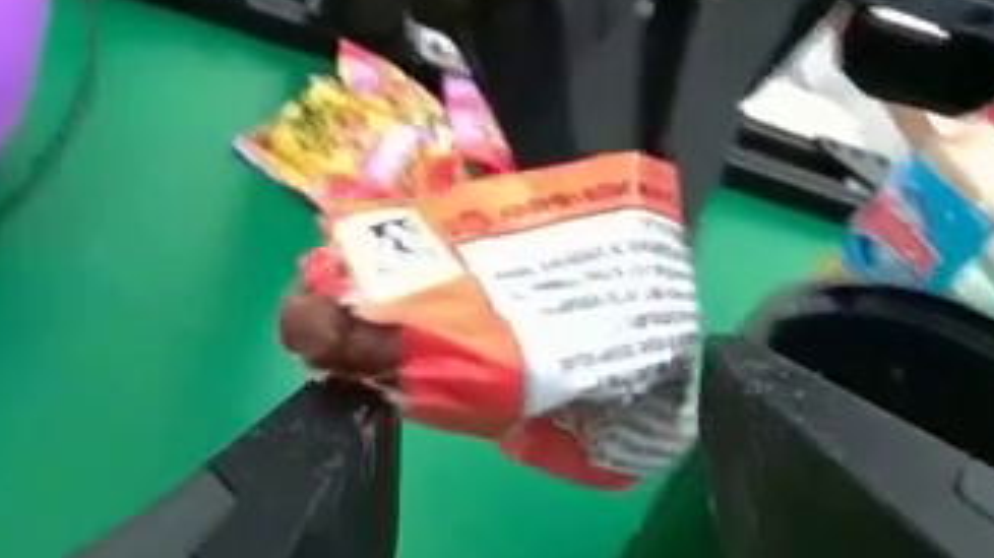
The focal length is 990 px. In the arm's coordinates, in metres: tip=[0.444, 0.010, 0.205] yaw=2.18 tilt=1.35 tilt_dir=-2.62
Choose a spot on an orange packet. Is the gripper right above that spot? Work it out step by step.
Orange packet: pixel (522, 266)
Spot straight below the gripper: (541, 398)
Gap right in the picture ≈ -0.007 m
Gap up in the picture ≈ 0.005 m
Picture right, in the arm's axes = (cos(yaw), sin(yaw)) = (cos(2.18), sin(2.18)) = (-0.572, 0.820)
Picture up, in the arm's axes = (-sin(yaw), cos(yaw)) = (-0.820, -0.572)
Move = gap right × picture right + gap up × picture up = -0.007 × (-0.572, 0.820) + 0.005 × (-0.820, -0.572) = (0.000, -0.009) m
Target = tip + move = (0.444, 0.010) + (0.000, -0.009) = (0.444, 0.001) m
Distance to move = √(0.000² + (-0.009)²) = 0.009 m
Lined up (within 0.02 m)? 0.009 < 0.02, so yes
